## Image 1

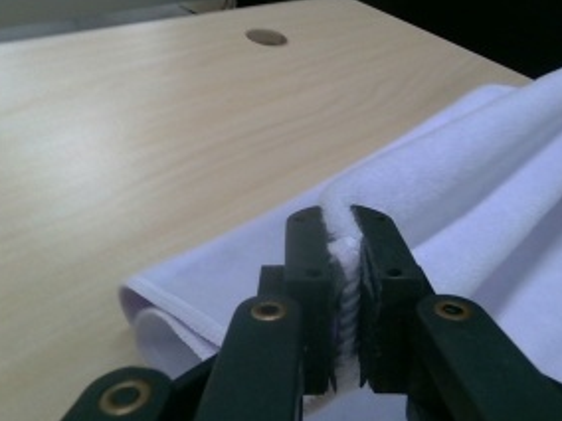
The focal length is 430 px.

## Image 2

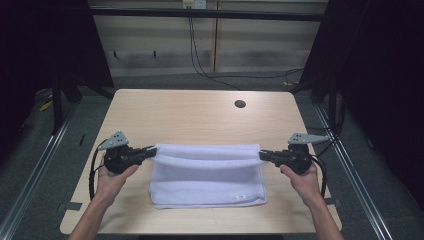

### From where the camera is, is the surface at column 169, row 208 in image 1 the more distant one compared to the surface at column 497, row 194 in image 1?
Yes.

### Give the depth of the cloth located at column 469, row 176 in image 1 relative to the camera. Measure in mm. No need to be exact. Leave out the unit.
179

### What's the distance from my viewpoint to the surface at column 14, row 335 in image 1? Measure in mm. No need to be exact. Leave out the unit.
200

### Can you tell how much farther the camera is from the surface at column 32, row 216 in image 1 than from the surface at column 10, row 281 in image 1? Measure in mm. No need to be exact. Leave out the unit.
34

